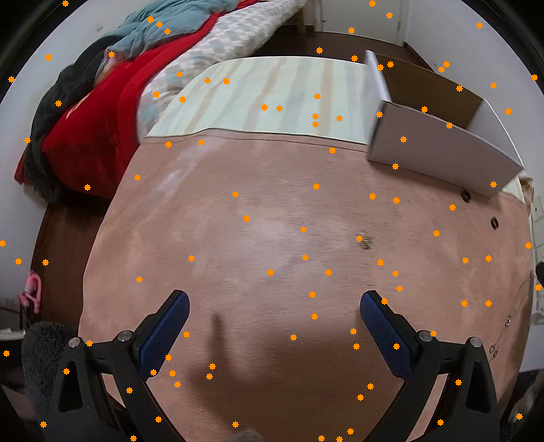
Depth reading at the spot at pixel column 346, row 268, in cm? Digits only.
14.6
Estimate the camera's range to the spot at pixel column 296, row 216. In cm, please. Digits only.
16.5
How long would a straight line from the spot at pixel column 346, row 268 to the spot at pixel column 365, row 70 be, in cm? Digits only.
31.9
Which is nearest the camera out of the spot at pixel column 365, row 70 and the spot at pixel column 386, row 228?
spot at pixel column 386, row 228
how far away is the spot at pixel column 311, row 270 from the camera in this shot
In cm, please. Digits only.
14.9
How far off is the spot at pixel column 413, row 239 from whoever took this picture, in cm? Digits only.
14.6
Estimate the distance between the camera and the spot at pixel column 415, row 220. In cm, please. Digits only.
15.1
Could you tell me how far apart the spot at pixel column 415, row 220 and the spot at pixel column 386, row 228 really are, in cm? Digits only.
3.3
